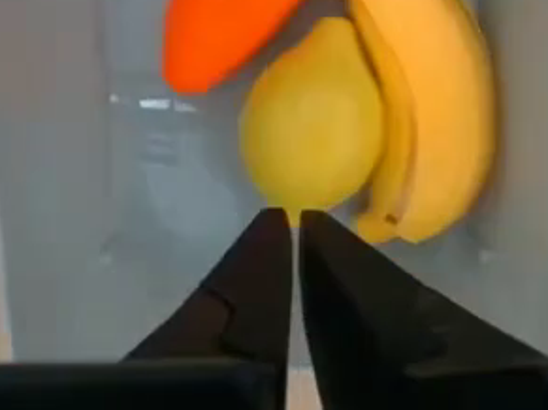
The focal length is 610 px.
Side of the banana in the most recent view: right.
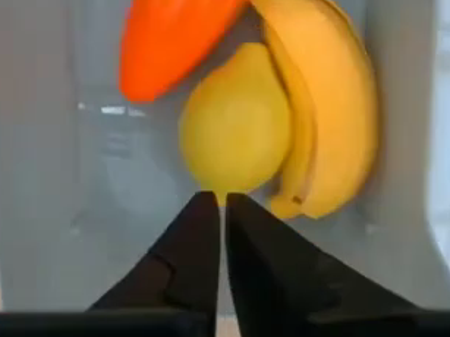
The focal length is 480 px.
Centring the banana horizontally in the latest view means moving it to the left.
